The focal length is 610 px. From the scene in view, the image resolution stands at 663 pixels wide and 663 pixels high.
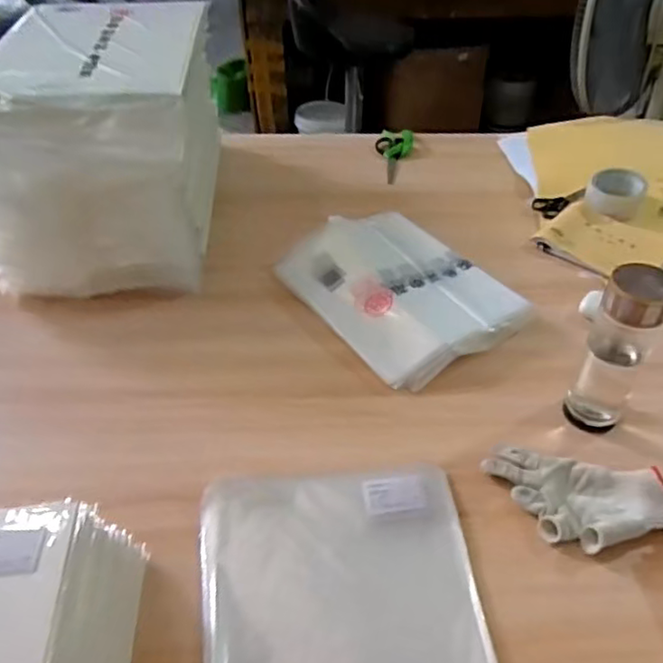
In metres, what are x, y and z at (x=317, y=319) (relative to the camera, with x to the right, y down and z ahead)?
(-0.018, -0.014, 0.839)

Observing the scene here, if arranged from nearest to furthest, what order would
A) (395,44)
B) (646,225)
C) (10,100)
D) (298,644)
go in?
(298,644), (10,100), (646,225), (395,44)

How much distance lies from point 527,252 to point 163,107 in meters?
0.555

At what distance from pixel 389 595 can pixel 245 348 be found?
407 mm

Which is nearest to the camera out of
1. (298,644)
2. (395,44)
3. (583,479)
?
(298,644)

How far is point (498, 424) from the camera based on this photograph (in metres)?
0.698

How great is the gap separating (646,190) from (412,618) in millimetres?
832

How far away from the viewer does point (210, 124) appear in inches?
43.90

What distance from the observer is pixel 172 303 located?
86.7 cm

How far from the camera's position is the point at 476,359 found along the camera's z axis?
76.4 cm

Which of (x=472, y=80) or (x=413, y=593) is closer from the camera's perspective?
(x=413, y=593)

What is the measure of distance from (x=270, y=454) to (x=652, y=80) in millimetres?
1179

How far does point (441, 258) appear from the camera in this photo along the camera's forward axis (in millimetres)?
903

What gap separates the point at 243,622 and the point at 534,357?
0.481 metres

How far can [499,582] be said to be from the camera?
1.768 ft

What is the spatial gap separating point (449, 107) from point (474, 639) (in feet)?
8.433

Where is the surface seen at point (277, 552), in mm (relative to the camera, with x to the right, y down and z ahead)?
(-51, 211, 563)

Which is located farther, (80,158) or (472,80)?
(472,80)

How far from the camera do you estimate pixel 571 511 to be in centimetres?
59.5

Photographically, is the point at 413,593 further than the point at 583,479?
No

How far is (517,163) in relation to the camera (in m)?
1.163

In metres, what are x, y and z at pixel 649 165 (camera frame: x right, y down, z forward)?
(0.561, -0.287, 1.095)

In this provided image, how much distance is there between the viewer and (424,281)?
85.3cm
